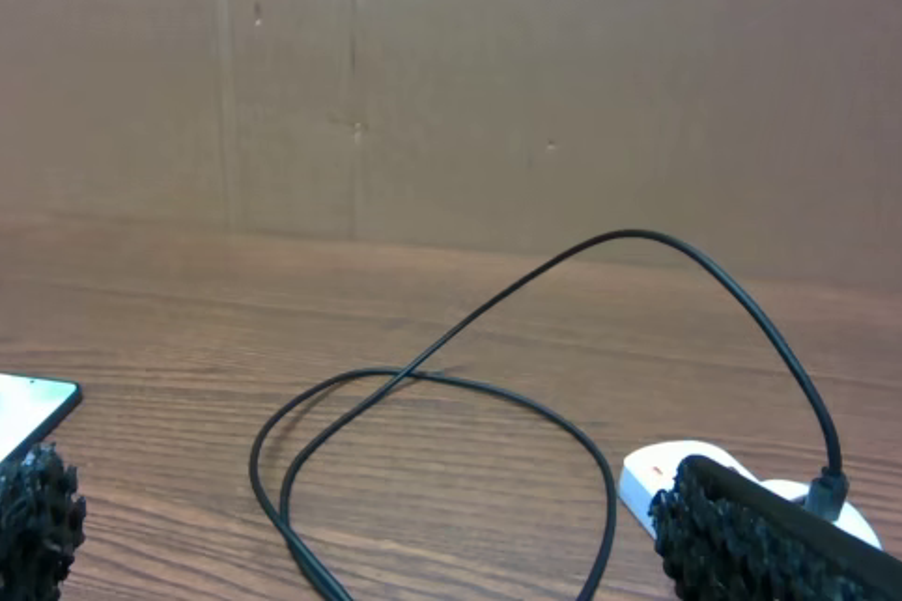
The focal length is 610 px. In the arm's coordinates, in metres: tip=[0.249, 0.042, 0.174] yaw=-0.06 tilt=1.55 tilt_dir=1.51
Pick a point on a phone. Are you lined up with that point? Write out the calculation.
Phone: at (0, 417)
Spot straight below the gripper: below the picture
Offset right in the picture ≈ -0.240 m
Offset up in the picture ≈ 0.229 m
Picture right, in the arm's axes = (cos(yaw), sin(yaw)) = (cos(-0.06), sin(-0.06)) = (0.998, -0.060)
Picture up, in the arm's axes = (-sin(yaw), cos(yaw)) = (0.060, 0.998)
Move = offset right · picture right + offset up · picture up = -0.240 · (0.998, -0.060) + 0.229 · (0.060, 0.998) = (-0.226, 0.243) m
Goal = tip + move = (0.249, 0.042) + (-0.226, 0.243) = (0.023, 0.285) m
Length of the move = √((-0.226)² + 0.243²) = 0.332 m
Lined up (within 0.02 m)? 0.332 ≥ 0.02, so no
